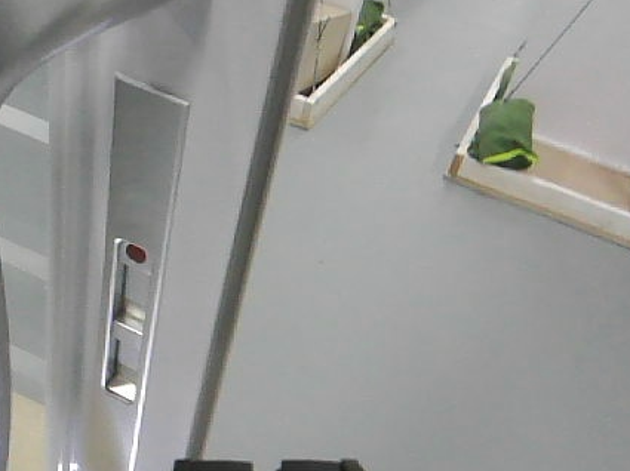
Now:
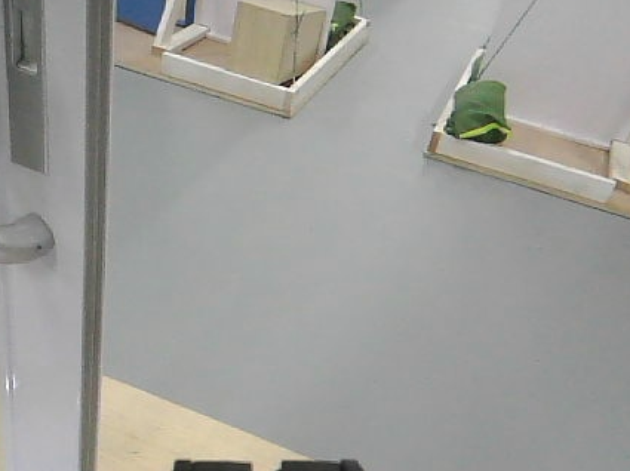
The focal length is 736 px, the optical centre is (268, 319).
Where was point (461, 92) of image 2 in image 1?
[488, 111]
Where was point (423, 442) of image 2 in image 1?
out of view
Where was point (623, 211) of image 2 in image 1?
out of view
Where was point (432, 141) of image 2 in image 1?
[453, 163]
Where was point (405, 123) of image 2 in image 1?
[427, 139]
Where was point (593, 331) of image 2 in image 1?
[611, 389]
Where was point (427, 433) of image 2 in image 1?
out of view
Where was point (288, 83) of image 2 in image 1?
[307, 92]
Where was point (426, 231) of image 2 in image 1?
[441, 266]
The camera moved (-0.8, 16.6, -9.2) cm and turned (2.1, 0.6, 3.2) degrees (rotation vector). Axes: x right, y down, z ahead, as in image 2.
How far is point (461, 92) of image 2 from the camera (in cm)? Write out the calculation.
Match in image 1: (488, 111)
Lens distortion: small
Without the rotation = (488, 111) rotated by (-2.1, -0.6, -3.2) degrees = (466, 129)
Shift in y = 129 − 92 = 37 px
Pixels from centre = 129 − 319 = -190 px
Depth = (focal length × move down − pixels from centre × move ahead) / shift = (736 × 16.6 − (-190) × (-9.2)) / 37 = (12217.6 − 1748) / 37 = 10469.6 / 37 = 283.0 cm
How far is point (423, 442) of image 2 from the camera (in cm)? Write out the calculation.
Match in image 1: out of view, so can't triangulate
Depth ≈ 151.3 cm
